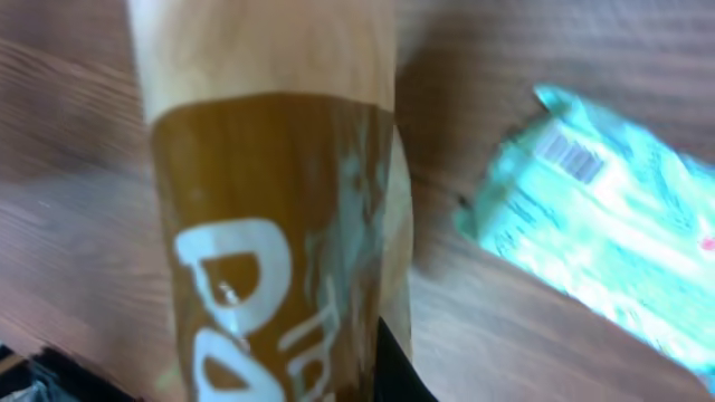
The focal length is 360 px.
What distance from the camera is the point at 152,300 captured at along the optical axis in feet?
1.075

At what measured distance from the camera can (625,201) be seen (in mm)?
160

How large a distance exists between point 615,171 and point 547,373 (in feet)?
0.398

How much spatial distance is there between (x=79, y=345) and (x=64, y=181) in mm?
225

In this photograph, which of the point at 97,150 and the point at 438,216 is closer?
the point at 438,216

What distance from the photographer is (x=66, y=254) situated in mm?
354

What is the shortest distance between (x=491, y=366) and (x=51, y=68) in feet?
1.207

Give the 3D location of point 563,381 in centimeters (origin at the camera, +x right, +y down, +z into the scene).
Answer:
(11.8, 10.3, 20.3)

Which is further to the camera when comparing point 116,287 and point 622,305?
point 116,287

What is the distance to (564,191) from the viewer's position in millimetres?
168

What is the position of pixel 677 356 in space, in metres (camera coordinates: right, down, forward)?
(0.158, 0.077, 0.175)

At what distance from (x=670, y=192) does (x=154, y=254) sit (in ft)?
1.112

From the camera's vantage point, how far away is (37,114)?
29.1 centimetres

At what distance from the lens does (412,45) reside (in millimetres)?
169

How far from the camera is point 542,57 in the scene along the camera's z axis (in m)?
0.152

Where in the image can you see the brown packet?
[268, 223]

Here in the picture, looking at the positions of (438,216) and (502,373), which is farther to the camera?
(502,373)

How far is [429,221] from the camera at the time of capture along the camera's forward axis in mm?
199

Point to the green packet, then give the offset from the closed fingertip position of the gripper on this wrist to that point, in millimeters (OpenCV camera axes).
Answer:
(609, 241), offset (120, -15, 74)
